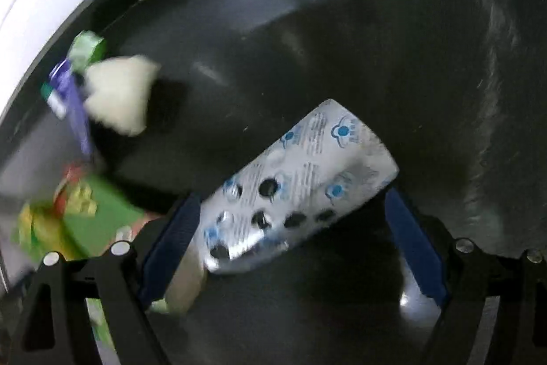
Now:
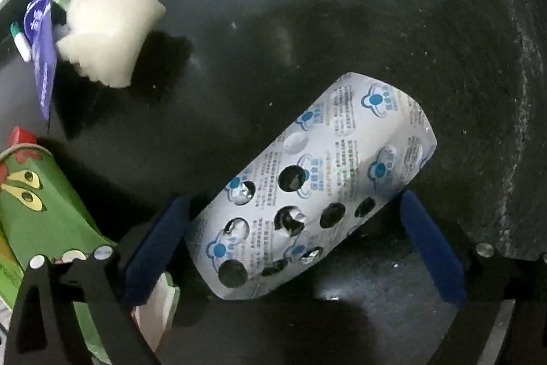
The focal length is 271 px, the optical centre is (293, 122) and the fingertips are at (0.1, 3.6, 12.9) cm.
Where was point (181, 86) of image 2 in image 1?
[187, 119]
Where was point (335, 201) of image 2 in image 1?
[297, 211]
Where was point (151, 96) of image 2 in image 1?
[165, 130]
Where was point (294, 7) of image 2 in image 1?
[272, 33]
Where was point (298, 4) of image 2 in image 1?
[275, 30]
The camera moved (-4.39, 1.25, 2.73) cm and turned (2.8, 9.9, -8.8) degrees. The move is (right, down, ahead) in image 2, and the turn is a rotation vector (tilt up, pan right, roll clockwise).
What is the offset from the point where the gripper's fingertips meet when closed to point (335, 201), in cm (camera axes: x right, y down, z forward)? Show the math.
Match in image 1: (297, 211)
Lens distortion: small
With the camera's turn undone = (297, 211) rotated by (-2.8, -9.9, 8.8) degrees = (234, 223)
Parallax in x = 234 - 335 = -101 px
Pixels from centre = 234 - 293 = -59 px
Depth = (focal length * move right - pixels from centre * move ahead) / parallax = (271 * (-4.39) - (-59) * 2.73) / (-101) = (-1189.69 - (-161.07)) / (-101) = -1028.62 / (-101) = 10.2 cm
Right of the camera ≈ 1.7 cm
Down from the camera ≈ 3.1 cm
Offset = (right, down, depth) - fingertips = (1.7, 3.1, 10.2) - (0.1, 3.6, 12.9) = (1.6, -0.5, -2.7) cm
Between the fingers? maybe
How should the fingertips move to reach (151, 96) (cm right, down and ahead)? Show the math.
Match in image 1: (165, 130)
Lens distortion: noticeable, but triangulation still works here
With the camera's turn undone = (165, 130) rotated by (-2.8, -9.9, 8.8) degrees = (101, 119)
Parallax in x = 101 - 151 = -50 px
Pixels from centre = 101 - 293 = -192 px
Depth = (focal length * move right - pixels from centre * move ahead) / parallax = (271 * (-4.39) - (-192) * 2.73) / (-50) = (-1189.69 - (-524.16)) / (-50) = -665.53 / (-50) = 13.3 cm
Right of the camera ≈ -7.7 cm
Down from the camera ≈ -1.4 cm
Offset = (right, down, depth) - fingertips = (-7.7, -1.4, 13.3) - (0.1, 3.6, 12.9) = (-7.8, -5.0, 0.4) cm
Between the fingers? no
